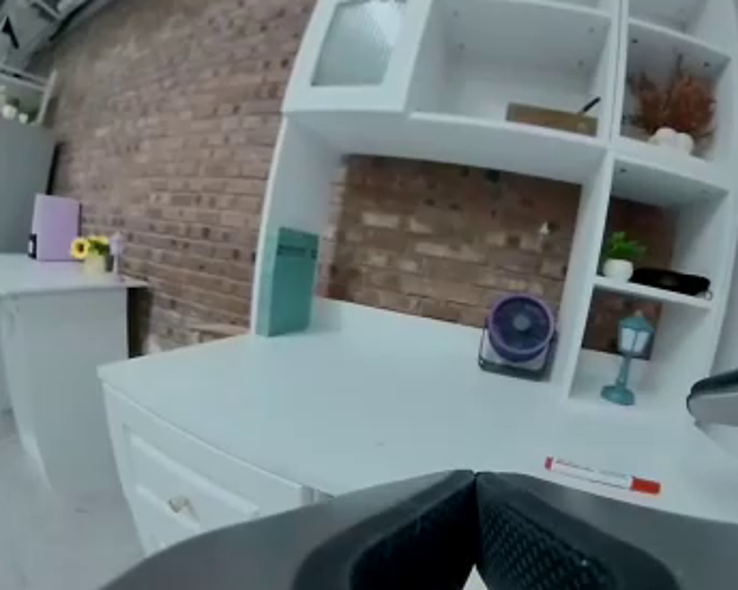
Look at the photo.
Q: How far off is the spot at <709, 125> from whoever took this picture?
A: 41.2 cm
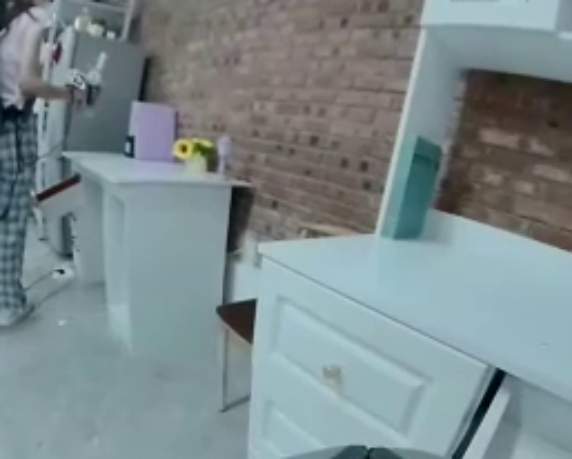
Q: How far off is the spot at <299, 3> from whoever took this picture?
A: 135.5 cm
